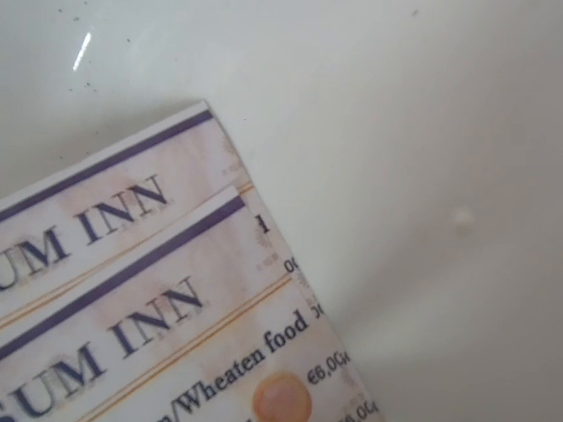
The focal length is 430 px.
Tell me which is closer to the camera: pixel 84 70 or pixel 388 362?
pixel 388 362

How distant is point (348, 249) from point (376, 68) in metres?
0.038

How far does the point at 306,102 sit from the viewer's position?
105mm

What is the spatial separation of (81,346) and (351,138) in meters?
0.075

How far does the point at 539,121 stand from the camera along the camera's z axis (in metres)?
0.073

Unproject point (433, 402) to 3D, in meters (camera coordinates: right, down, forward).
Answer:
(0.034, 0.040, 0.090)

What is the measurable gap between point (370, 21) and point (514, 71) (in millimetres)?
32

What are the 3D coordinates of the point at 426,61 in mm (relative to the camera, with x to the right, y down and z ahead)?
(29, -28, 85)

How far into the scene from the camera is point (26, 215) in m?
0.109

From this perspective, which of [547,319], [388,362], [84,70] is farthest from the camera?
[84,70]

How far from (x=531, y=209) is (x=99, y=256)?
0.094m

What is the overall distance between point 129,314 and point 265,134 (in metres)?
0.052

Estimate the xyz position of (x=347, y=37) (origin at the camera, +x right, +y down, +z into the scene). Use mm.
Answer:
(15, -35, 96)

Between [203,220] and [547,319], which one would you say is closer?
[547,319]

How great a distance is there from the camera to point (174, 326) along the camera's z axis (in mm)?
104

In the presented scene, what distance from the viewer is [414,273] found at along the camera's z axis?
91 mm

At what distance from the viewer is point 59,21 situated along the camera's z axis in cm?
13.2

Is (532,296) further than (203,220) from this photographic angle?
No

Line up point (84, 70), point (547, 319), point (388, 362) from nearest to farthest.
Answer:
point (547, 319)
point (388, 362)
point (84, 70)

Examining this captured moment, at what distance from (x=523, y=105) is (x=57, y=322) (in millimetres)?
106

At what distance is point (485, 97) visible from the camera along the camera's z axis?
3.09 inches

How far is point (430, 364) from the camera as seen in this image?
0.090m

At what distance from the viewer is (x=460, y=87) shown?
81mm
